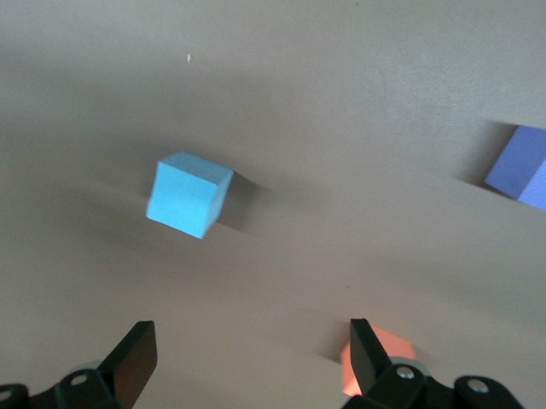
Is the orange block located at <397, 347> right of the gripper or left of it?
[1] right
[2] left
[1] right
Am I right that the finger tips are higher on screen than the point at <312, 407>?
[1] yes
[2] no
[1] yes
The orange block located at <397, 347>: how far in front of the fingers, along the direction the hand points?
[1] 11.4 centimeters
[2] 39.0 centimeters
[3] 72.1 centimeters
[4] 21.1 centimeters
[4] 21.1 centimeters
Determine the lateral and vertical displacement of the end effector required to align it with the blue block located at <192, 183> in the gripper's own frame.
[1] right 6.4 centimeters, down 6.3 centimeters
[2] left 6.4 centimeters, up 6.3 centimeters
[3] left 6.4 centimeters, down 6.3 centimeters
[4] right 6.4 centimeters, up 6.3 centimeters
[2] left 6.4 centimeters, up 6.3 centimeters
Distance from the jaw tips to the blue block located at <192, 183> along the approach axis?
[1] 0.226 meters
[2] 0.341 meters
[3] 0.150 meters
[3] 0.150 meters
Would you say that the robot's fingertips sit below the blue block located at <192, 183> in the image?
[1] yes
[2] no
[1] yes
